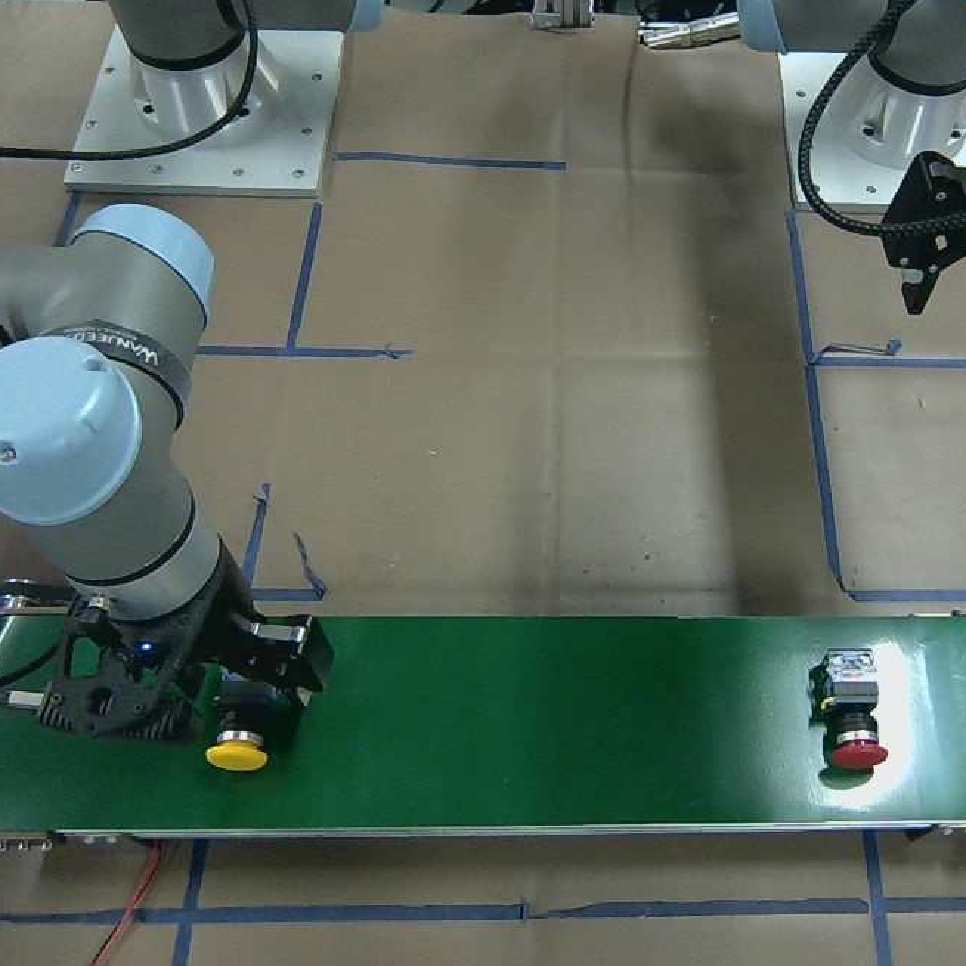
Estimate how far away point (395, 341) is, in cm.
97.5
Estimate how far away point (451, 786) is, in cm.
70.9
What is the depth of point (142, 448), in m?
0.489
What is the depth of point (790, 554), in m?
0.883
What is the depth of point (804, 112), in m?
1.131
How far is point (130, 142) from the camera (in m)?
1.063
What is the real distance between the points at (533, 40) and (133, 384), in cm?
81.0
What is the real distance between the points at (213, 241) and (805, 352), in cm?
59.8
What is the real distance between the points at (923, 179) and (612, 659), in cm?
41.6
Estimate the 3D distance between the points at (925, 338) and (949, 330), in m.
0.033
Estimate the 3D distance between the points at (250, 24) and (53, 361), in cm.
60.9
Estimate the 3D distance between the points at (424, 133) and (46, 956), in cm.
81.2
